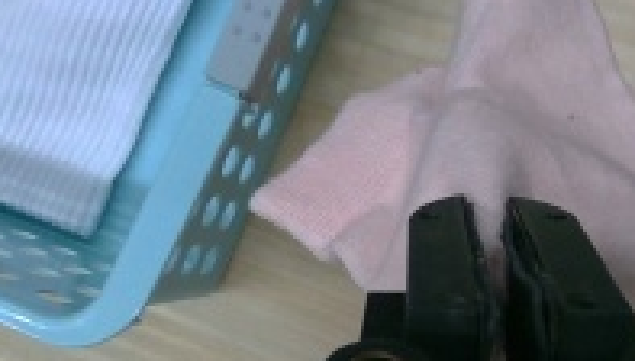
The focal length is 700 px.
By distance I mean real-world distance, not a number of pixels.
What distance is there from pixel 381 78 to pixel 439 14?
1.17 inches

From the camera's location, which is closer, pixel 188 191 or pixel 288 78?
pixel 188 191

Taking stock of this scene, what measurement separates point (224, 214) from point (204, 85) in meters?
0.058

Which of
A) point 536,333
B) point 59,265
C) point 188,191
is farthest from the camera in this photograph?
point 59,265

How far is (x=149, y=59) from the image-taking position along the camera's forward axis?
247 mm

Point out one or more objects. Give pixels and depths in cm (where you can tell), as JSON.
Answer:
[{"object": "white ribbed sock", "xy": [49, 69], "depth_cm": 25.0}, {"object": "pale pink sock", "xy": [517, 146]}]

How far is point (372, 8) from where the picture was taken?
24.4 cm

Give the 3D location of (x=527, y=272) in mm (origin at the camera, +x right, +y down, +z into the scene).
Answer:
(27, 12, 87)

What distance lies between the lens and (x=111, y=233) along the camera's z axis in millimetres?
247

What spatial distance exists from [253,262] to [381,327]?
6.03 inches

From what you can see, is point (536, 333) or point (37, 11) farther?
point (37, 11)

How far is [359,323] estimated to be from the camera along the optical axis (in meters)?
0.228

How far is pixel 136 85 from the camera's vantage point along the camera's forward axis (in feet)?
0.813

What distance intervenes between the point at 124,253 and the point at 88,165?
96 millimetres

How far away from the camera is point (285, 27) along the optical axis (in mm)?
166

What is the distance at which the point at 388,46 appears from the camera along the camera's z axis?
9.47 inches

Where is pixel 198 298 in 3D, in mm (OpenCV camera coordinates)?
(-39, 40, 242)

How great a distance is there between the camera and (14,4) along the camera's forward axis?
0.835 feet
